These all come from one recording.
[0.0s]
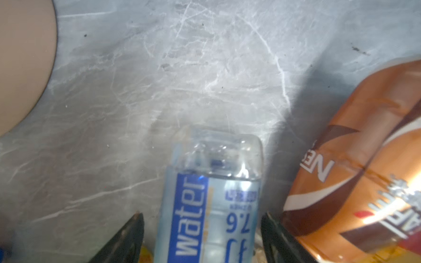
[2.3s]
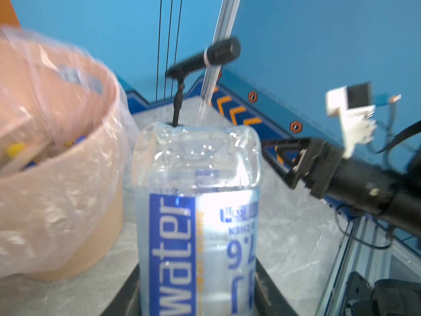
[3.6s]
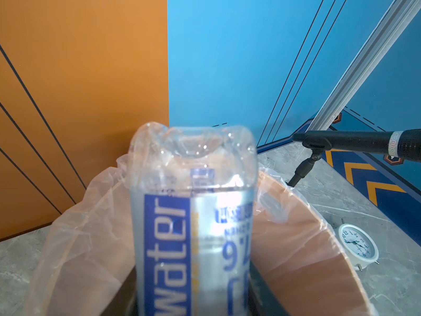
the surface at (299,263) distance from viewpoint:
18.7cm
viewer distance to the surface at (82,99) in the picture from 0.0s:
13.8cm
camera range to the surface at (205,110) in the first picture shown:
13.7cm
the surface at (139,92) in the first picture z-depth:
13.8cm
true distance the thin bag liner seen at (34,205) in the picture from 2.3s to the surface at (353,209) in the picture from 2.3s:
32.9cm
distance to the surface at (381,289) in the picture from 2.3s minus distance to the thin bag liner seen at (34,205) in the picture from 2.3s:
23.3cm
